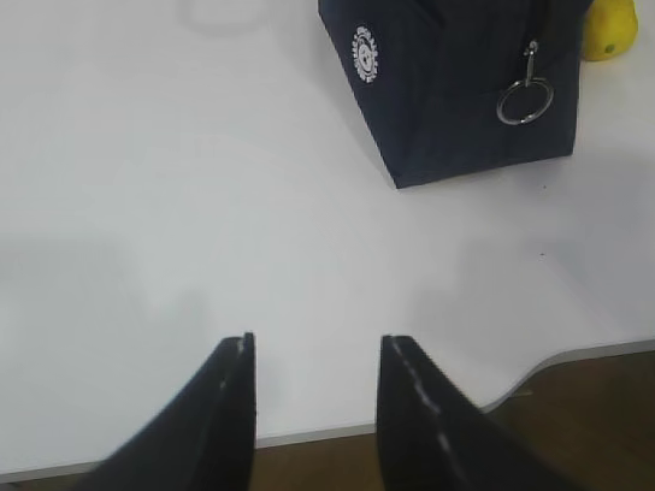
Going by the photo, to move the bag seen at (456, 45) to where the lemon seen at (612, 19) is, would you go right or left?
Right.
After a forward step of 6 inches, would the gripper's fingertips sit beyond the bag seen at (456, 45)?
No.
